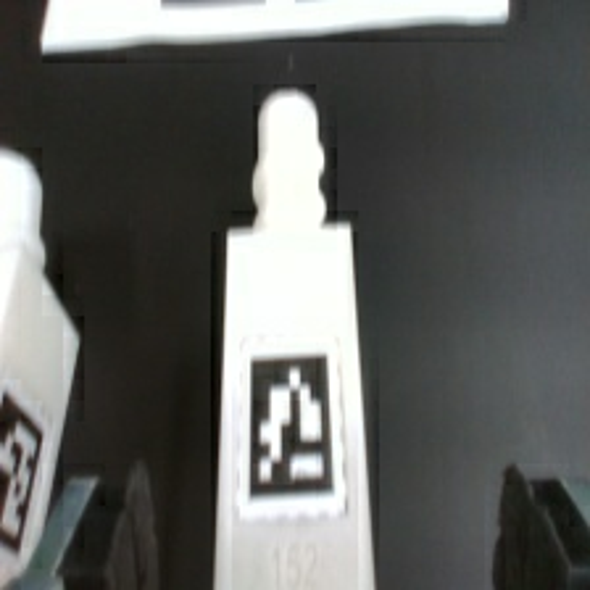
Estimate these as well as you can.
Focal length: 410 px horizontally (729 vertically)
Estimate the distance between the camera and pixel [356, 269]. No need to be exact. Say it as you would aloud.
Sixteen centimetres.
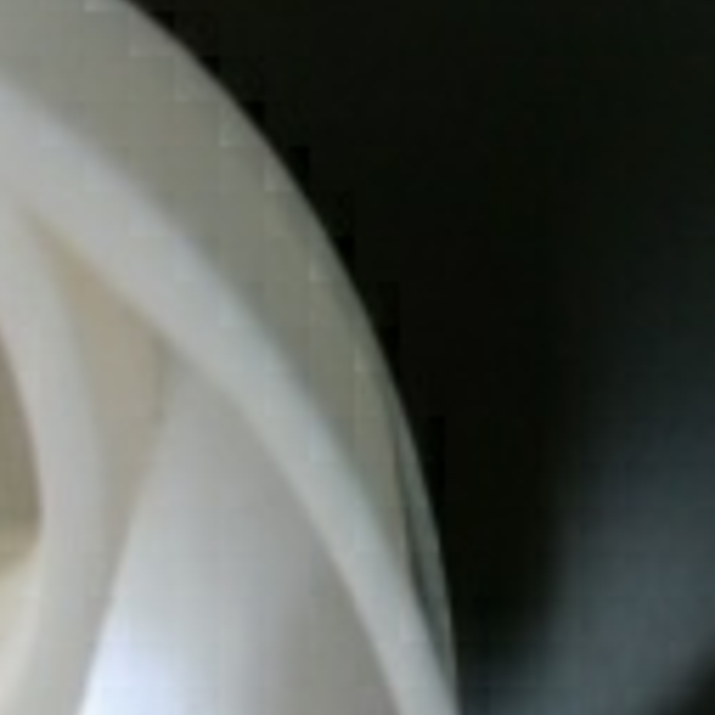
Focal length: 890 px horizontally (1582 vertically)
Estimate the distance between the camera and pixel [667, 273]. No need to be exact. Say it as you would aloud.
Nine centimetres.
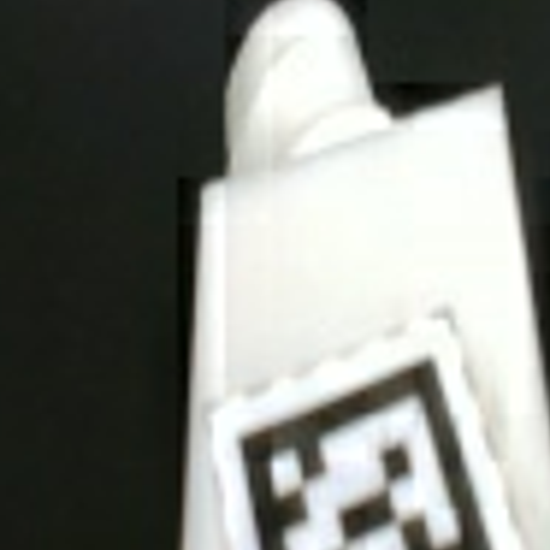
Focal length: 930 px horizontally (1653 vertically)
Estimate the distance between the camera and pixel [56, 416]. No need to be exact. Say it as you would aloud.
Fourteen centimetres.
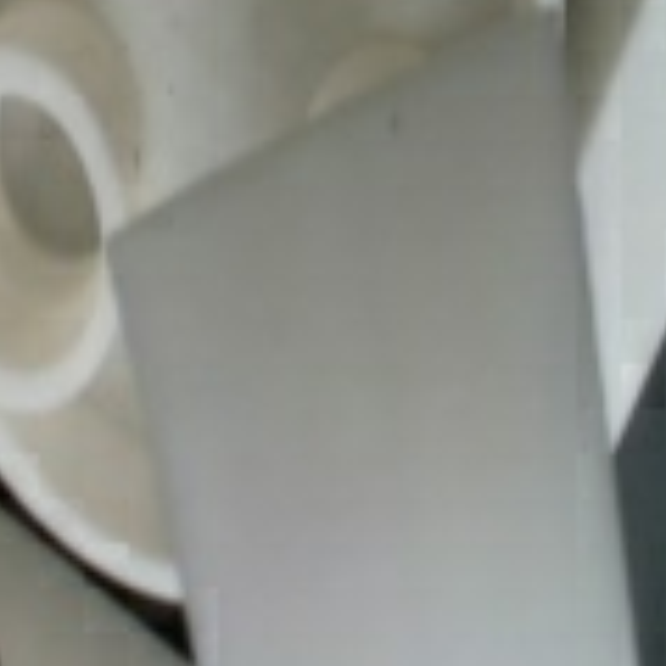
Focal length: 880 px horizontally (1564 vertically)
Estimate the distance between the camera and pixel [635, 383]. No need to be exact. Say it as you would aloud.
Fourteen centimetres.
